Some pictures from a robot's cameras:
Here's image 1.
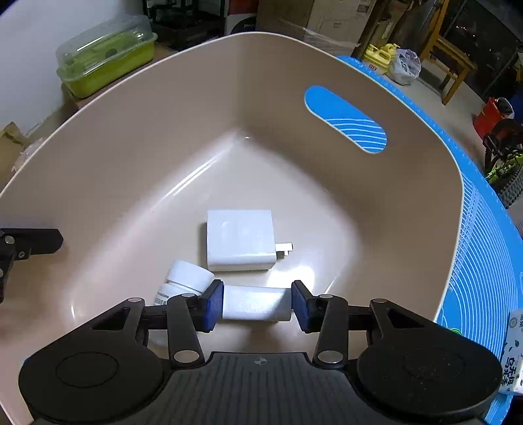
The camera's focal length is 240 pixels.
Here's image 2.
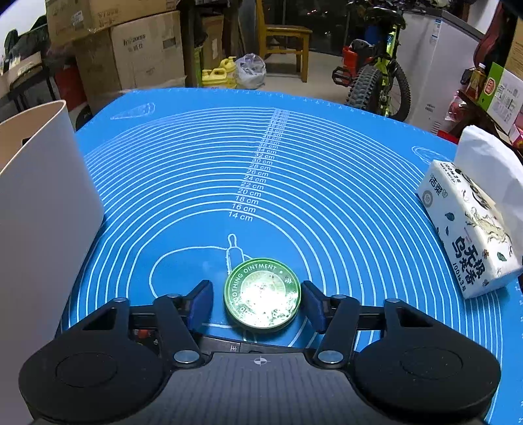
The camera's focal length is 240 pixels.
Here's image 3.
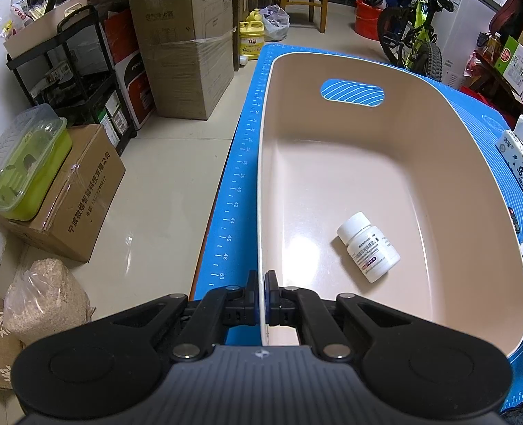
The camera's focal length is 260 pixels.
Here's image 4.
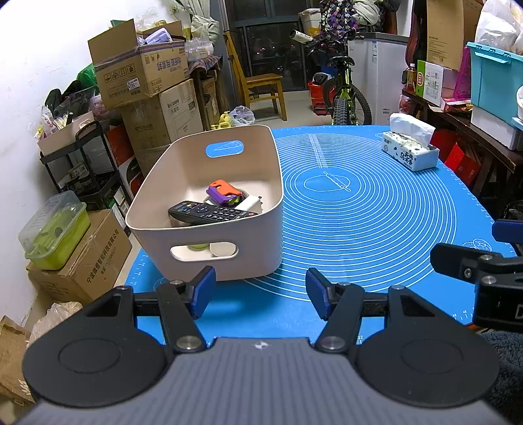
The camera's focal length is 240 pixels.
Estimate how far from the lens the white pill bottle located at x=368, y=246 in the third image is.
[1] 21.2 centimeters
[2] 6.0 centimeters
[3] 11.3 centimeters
1
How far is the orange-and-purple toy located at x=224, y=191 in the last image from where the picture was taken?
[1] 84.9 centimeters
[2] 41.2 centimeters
2
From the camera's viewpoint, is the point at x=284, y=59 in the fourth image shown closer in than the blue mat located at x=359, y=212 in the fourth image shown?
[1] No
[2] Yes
1
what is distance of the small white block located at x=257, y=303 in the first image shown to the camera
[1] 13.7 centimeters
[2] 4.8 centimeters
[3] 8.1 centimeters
1
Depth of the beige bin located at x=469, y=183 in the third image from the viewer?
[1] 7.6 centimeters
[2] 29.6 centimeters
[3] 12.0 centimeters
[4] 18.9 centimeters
4
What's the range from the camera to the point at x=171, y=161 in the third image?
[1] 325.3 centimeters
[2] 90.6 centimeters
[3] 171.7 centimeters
2
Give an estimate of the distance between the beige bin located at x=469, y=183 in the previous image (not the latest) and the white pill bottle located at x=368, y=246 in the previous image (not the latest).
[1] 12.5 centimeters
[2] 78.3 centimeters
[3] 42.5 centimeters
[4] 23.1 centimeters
1
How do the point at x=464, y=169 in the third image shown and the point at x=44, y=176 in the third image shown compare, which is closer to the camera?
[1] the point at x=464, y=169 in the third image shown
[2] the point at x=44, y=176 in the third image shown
1
